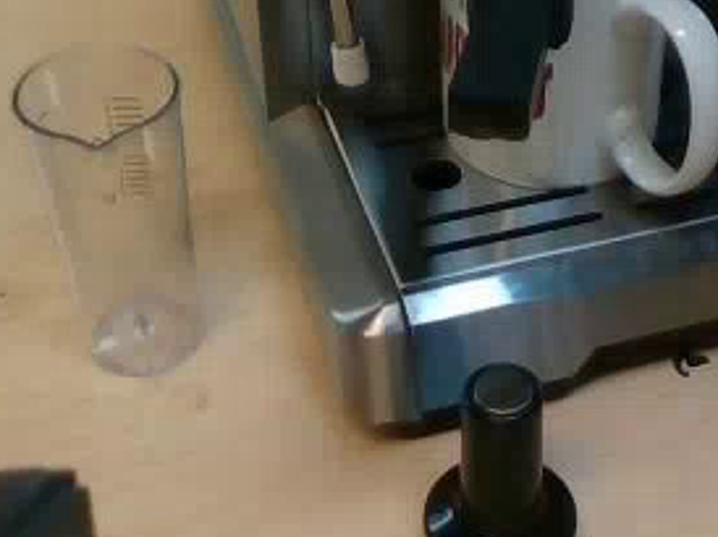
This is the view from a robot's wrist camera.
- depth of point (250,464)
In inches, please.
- about 21.5 inches
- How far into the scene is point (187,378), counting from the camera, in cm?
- about 57.7 centimetres
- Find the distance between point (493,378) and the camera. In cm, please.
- about 47.5 centimetres
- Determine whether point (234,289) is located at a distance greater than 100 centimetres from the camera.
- no
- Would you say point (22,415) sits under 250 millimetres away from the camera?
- no
